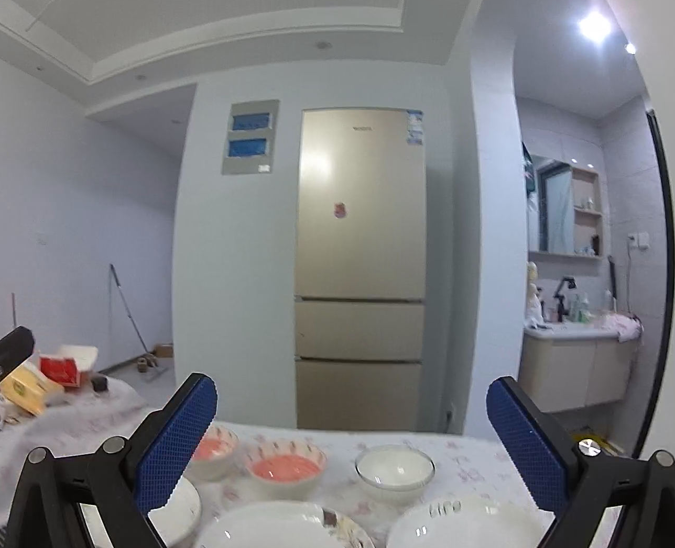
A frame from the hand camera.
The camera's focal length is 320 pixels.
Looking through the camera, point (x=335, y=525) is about 32 centimetres away.
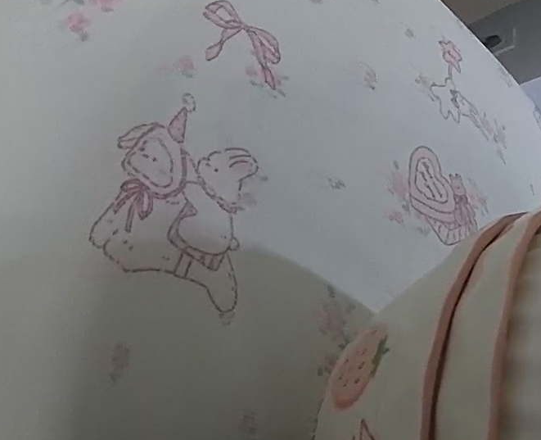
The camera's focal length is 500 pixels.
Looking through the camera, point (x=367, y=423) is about 9 centimetres away.
